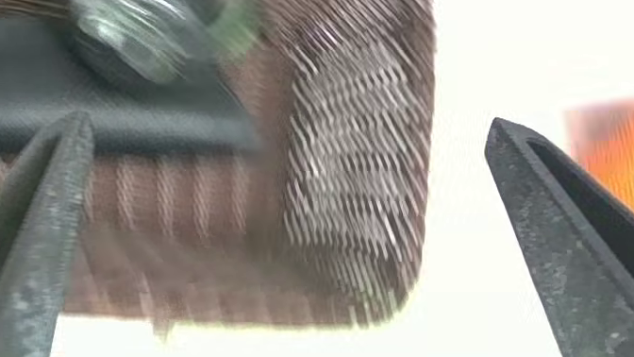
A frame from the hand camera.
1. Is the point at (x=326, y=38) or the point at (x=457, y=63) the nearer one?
The point at (x=326, y=38)
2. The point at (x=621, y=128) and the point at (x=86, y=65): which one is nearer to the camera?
The point at (x=86, y=65)
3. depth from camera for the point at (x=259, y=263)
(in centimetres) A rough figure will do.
Around 31cm
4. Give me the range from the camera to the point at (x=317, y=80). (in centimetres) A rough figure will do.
Around 36cm
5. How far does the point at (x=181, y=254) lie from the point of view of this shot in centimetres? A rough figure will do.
Around 30cm
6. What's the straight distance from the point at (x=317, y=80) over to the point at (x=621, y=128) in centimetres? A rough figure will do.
Around 24cm
